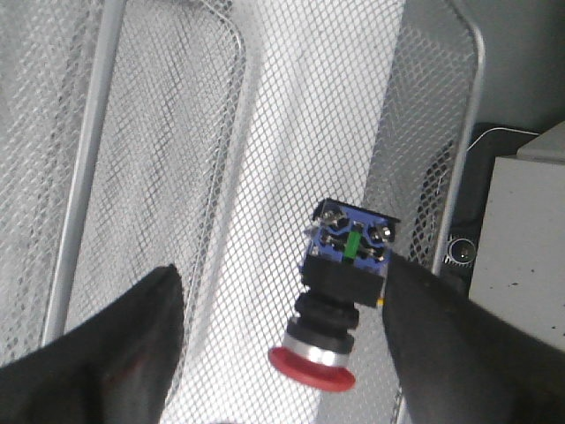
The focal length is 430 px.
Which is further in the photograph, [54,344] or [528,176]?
[528,176]

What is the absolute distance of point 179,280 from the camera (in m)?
0.107

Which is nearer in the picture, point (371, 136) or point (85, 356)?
point (85, 356)

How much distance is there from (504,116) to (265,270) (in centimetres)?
71.0

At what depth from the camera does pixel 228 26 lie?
294mm

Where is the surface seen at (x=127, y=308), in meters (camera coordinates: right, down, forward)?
(-0.032, 0.024, 0.088)

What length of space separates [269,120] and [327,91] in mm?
43

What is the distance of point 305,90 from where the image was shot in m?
0.293

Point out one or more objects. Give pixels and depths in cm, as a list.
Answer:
- button (340, 301): 19.6 cm

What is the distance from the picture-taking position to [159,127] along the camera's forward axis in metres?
0.295

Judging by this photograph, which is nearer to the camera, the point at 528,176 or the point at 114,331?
the point at 114,331

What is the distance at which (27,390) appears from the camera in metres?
0.061

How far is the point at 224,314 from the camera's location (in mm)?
309

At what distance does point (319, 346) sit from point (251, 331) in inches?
5.16

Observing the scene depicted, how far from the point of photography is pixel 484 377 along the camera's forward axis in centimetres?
7.1

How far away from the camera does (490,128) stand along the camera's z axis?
82.9cm

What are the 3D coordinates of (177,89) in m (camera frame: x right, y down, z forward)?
(-0.072, -0.070, 0.295)

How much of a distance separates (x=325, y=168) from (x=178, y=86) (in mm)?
114
